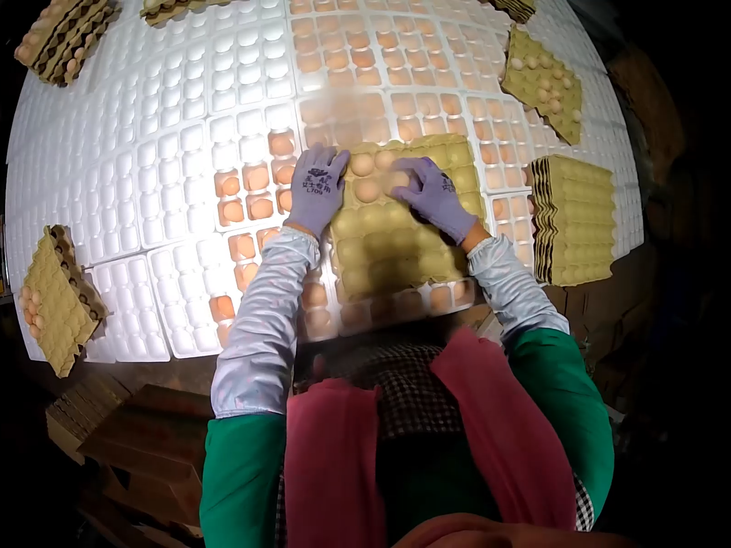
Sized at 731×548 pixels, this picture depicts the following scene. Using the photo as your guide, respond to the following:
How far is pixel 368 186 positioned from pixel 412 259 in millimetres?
160

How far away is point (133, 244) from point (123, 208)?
0.093 metres

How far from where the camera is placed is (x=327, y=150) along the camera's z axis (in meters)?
0.437

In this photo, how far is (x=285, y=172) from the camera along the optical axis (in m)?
0.526

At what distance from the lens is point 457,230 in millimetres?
408

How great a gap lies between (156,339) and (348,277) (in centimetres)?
45.5

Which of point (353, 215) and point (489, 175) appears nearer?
point (353, 215)

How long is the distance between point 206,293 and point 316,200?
0.989 feet

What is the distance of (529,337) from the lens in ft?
1.081

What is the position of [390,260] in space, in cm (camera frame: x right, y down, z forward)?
(4.8, -2.6, 53.5)

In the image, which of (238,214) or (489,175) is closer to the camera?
(238,214)

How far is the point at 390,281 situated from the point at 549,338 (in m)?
0.321

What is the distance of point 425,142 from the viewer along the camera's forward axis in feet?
1.632

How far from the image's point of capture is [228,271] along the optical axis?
0.490 metres

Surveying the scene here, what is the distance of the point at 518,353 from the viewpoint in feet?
1.048

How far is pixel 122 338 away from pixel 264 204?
1.548ft

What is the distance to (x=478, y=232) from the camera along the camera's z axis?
16.08 inches

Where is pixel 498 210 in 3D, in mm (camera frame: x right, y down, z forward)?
(318, -146, 598)

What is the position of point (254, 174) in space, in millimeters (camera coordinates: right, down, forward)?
(-218, -199, 503)

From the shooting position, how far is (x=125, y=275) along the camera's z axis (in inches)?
17.51
